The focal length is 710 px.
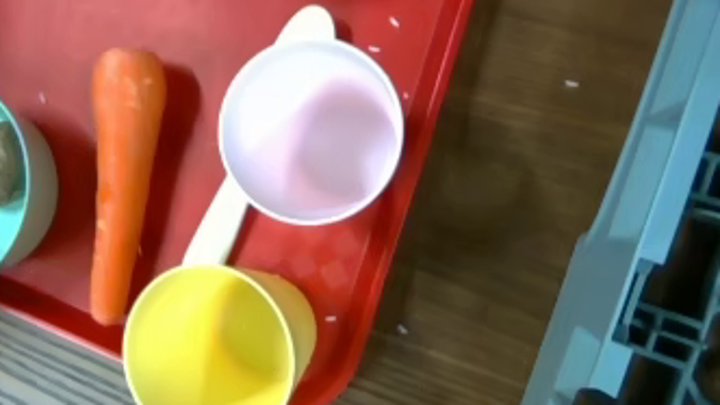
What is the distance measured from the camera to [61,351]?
1.293 ft

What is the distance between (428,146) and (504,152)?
0.038 meters

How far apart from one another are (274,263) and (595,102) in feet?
0.579

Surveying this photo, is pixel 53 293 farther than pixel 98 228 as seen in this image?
Yes

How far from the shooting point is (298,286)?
36.6 centimetres

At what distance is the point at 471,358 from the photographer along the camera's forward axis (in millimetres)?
354

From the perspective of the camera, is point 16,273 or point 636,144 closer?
point 636,144

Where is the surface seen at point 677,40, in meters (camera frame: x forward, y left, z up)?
(0.291, -0.124, 0.065)

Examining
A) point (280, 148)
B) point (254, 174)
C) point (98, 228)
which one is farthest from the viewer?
point (98, 228)

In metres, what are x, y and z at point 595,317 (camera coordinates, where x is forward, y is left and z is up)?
(0.272, -0.085, -0.042)

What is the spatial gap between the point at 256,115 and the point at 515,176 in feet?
0.428

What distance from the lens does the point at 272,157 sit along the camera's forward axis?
31.7cm

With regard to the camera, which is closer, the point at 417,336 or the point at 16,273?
the point at 417,336

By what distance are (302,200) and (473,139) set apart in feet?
0.319

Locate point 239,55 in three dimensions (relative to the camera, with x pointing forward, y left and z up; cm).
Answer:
(37.7, 6.6, 8.1)

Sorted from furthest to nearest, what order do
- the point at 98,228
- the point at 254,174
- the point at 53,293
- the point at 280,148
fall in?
the point at 53,293 > the point at 98,228 > the point at 280,148 > the point at 254,174

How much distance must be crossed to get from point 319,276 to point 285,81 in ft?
0.352

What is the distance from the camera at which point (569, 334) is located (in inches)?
11.84

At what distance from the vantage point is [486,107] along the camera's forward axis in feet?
1.166

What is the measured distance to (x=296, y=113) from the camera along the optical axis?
34.4 cm

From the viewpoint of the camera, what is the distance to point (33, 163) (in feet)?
1.178

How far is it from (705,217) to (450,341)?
126 mm

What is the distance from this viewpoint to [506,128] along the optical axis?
1.161ft
